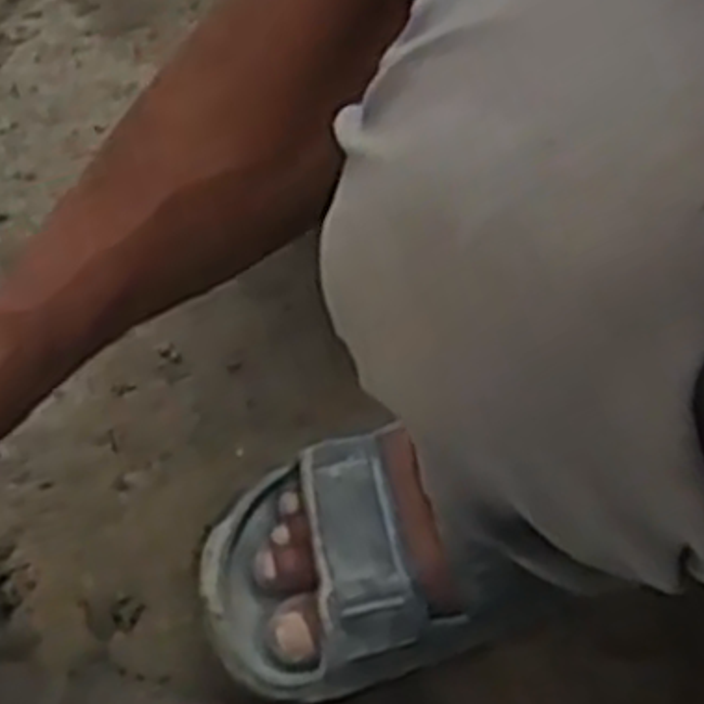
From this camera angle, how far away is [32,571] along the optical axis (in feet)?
1.976

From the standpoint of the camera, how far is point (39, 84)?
0.758 meters

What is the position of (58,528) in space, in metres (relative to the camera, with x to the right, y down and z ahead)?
(-0.142, 0.085, 0.614)

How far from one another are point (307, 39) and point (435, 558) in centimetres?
24.6

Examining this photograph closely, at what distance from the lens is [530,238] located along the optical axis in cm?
24.3

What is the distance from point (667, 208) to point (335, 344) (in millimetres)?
471

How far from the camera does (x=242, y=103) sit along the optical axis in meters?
0.442

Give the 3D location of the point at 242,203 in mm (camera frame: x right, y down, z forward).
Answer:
(-40, -54, 458)

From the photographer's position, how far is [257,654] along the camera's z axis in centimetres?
57.2

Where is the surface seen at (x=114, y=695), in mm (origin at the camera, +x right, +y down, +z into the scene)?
(-103, 148, 555)

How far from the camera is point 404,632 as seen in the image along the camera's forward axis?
1.887 feet

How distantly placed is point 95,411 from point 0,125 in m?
0.199

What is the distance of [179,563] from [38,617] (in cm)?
7.1

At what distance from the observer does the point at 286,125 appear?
443mm

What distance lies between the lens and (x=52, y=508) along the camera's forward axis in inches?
24.25

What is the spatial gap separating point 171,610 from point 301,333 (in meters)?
0.173

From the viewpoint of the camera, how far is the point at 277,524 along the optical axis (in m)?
0.609
